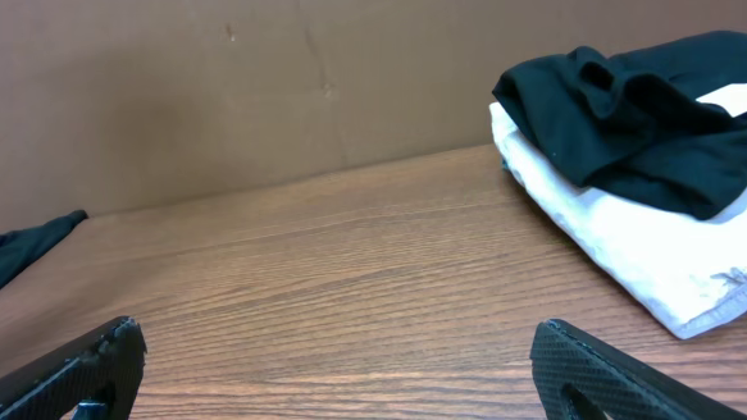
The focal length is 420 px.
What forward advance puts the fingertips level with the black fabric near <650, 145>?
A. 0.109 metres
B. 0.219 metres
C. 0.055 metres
B
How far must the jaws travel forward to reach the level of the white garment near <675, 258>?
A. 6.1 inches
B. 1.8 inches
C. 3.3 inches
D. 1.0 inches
A
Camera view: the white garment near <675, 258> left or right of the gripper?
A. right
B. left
A
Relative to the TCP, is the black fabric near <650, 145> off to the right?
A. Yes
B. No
A
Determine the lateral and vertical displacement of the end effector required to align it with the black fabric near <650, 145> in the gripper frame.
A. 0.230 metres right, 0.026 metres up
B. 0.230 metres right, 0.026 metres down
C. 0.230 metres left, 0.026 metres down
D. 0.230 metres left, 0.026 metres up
B
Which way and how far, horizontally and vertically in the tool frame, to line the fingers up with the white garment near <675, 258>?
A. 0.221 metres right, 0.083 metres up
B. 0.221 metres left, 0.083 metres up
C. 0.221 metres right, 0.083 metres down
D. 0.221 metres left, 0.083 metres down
C
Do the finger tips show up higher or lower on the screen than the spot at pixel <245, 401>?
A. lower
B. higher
B
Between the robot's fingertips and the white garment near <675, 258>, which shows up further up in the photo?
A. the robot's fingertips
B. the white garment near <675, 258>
B
